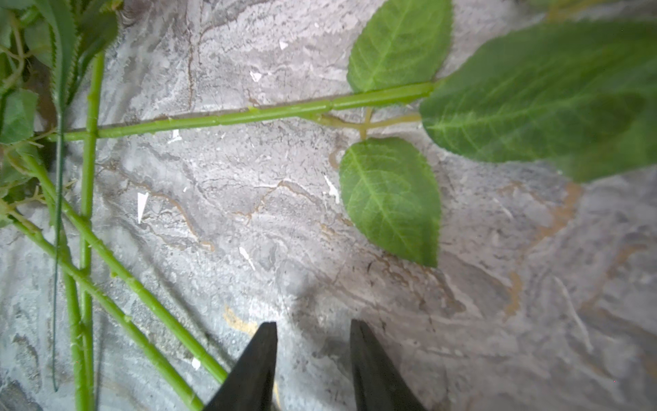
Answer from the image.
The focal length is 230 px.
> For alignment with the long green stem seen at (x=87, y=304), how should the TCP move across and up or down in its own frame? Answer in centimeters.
It's 15 cm left and 3 cm down.
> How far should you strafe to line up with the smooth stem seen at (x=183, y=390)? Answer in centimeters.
My estimate is 7 cm left.
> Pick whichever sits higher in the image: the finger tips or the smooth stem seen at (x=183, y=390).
In the image, the finger tips appear higher than the smooth stem seen at (x=183, y=390).
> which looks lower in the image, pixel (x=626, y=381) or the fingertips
In the image, pixel (x=626, y=381) appears lower than the fingertips.
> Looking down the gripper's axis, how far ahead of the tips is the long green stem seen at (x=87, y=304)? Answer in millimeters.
Around 42 mm to go.
